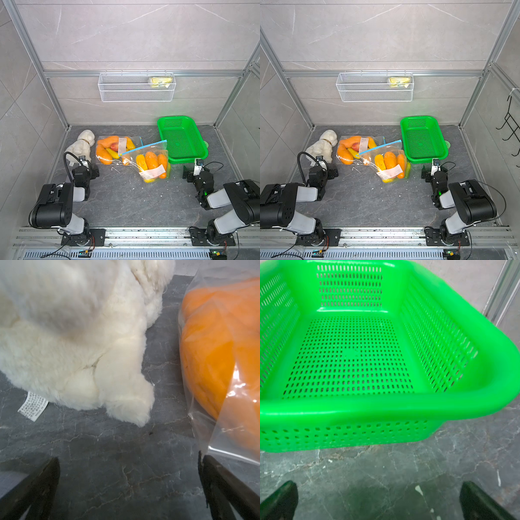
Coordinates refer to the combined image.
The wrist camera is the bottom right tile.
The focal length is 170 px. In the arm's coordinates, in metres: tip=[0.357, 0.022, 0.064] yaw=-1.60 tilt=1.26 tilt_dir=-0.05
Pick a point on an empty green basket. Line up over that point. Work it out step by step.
Empty green basket: pixel (348, 411)
Going straight down, the gripper lands at: (378, 513)
Offset right in the picture ≈ -0.020 m
Offset up in the picture ≈ 0.023 m
Picture right, in the arm's axes = (cos(yaw), sin(yaw)) = (cos(-1.60), sin(-1.60)) = (-0.029, -1.000)
Picture up, in the arm's axes = (-sin(yaw), cos(yaw)) = (1.000, -0.029)
Move = offset right * picture right + offset up * picture up = -0.020 * (-0.029, -1.000) + 0.023 * (1.000, -0.029) = (0.024, 0.019) m
Goal = tip + move = (0.357, 0.022) + (0.024, 0.019) = (0.381, 0.041) m
Length of the move = sqrt(0.024^2 + 0.019^2) = 0.031 m
Lined up before the move (within 0.02 m)? 0.031 >= 0.02, so no
